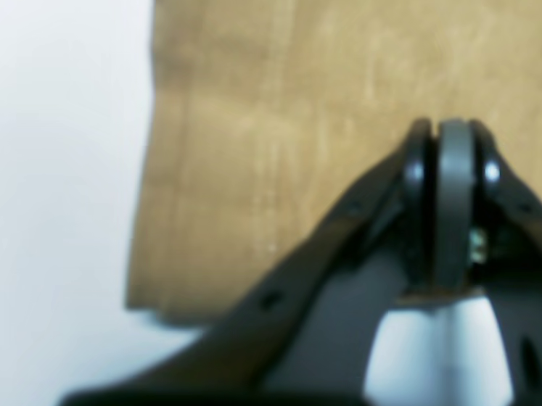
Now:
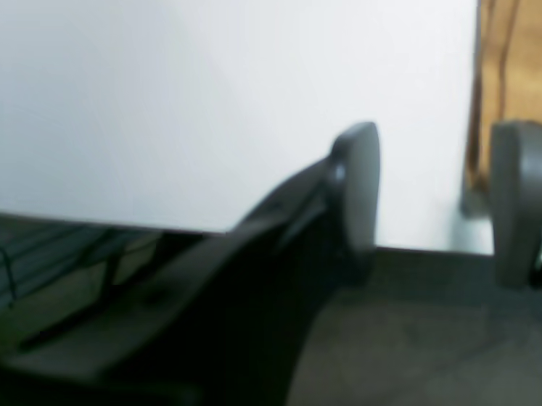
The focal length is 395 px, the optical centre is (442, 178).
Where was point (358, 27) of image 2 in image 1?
out of view
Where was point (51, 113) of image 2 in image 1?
out of view
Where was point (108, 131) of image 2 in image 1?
out of view
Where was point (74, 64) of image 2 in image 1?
out of view
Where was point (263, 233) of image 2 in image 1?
on the gripper
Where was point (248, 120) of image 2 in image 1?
out of view
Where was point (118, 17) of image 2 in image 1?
out of view
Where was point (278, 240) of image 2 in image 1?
on the gripper
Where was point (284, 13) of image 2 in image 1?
out of view
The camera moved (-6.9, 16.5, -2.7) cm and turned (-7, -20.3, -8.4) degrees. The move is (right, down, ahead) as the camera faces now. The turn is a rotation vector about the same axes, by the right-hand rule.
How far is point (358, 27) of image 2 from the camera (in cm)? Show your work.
In image 1: out of view, so can't triangulate
Depth ≈ 16.2 cm
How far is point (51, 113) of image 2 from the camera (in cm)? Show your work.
In image 1: out of view, so can't triangulate
Depth ≈ 18.4 cm
